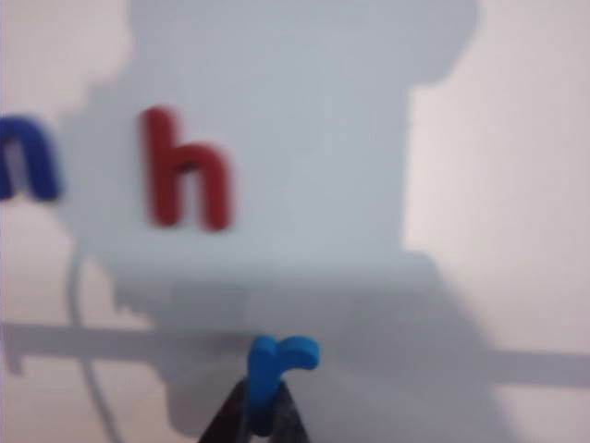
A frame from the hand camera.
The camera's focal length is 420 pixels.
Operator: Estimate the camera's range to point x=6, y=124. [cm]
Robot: The camera is separated from point x=6, y=124 by 11.2 centimetres.
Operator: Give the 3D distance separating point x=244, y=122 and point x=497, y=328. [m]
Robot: The real-world distance between point x=244, y=122 and point x=497, y=328 is approximately 0.088 metres.
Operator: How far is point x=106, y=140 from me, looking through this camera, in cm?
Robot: The estimated depth of point x=106, y=140 from the camera is 11.2 centimetres.
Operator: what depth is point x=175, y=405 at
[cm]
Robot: The estimated depth of point x=175, y=405 from the camera is 13.2 centimetres.
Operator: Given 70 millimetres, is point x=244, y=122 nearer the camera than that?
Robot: nope
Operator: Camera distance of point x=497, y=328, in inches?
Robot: The distance between the lens and point x=497, y=328 is 4.5 inches.
